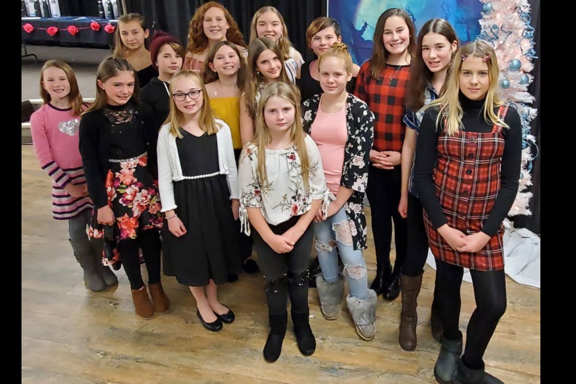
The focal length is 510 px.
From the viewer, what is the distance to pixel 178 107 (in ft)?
6.58

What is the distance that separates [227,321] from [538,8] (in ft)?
7.38

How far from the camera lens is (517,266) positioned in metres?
2.74

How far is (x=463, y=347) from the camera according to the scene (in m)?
2.16

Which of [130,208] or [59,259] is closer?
[130,208]

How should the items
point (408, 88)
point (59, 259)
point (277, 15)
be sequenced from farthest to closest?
point (59, 259) → point (277, 15) → point (408, 88)

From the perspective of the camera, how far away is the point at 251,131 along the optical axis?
7.10 feet

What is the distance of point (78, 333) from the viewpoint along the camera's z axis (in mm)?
2364

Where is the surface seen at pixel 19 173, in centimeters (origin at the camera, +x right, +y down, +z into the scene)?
(-47, -3, 88)

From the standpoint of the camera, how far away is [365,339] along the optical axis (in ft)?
7.28

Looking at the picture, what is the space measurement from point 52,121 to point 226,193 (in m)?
0.87

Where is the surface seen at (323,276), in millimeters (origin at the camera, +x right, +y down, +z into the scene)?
(164, 391, 2346)

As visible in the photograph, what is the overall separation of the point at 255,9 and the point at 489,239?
8.15 ft

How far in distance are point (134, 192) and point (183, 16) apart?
2057mm

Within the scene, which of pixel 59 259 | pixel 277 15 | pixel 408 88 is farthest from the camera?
pixel 59 259

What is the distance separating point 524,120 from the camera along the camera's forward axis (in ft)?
9.18

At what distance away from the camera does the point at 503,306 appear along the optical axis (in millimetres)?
1746

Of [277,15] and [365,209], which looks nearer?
[277,15]

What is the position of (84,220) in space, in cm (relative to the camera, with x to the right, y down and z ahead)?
(-102, 15, 254)

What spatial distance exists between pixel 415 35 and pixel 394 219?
789 mm

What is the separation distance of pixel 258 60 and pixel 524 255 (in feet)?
6.03

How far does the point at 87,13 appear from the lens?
14.9ft
